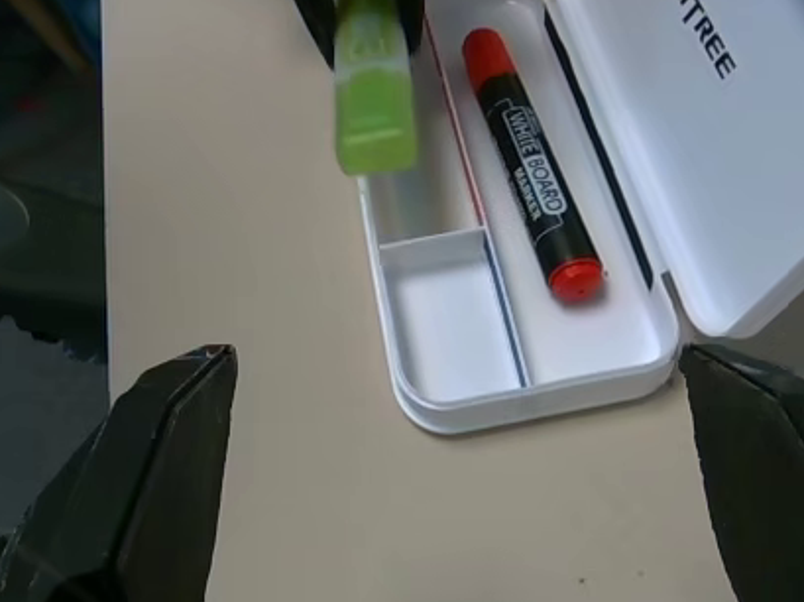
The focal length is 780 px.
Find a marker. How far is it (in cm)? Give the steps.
Location: (571, 260)
Edges: (507, 176), (554, 155)
Span in pixels = sqrt((554 - 507)^2 + (176 - 155)^2) = 51 px
True span: about 1.7 cm
Distance = focal length * true span / span in pixels = 780 * 1.7 / 51 = 26.0 cm
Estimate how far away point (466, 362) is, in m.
0.238
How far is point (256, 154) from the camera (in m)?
0.295
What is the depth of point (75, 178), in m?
1.462
